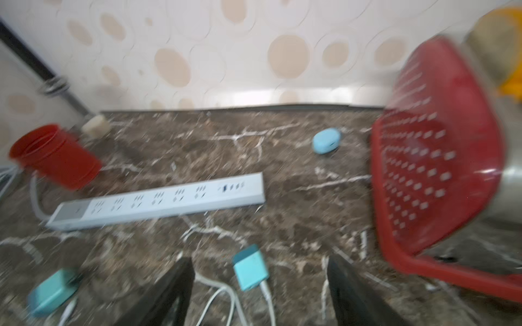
1. Tell me how far the end effector's fingertips are from the teal charger seen at 51,293. Tell me briefly.
Looks like 396 mm.
2. Tell me how far the end effector's fingertips are from the white power strip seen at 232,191. Tell me briefly.
Looks like 239 mm.
